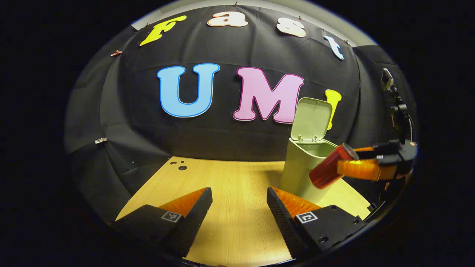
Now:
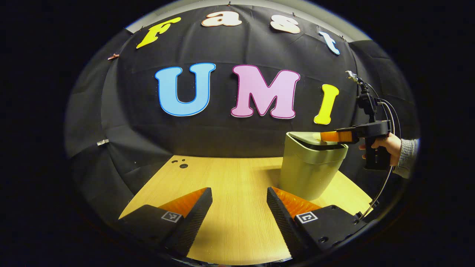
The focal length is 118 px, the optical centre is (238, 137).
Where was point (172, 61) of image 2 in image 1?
[175, 60]
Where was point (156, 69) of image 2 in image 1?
[158, 68]
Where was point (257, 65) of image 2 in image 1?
[261, 67]
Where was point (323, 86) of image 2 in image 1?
[326, 91]
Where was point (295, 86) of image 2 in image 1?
[299, 91]
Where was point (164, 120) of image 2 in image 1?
[164, 120]
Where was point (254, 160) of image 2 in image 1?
[253, 164]
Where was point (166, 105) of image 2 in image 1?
[166, 105]
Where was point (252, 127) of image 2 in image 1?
[254, 131]
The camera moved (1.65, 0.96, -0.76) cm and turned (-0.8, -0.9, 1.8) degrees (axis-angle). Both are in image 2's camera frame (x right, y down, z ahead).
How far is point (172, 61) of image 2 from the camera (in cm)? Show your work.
Same point in image 1: (175, 60)
Lens distortion: too large to triangulate
Depth: about 40.9 cm
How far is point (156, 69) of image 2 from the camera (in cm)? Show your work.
Same point in image 1: (158, 68)
Lens distortion: too large to triangulate
Depth: about 40.5 cm
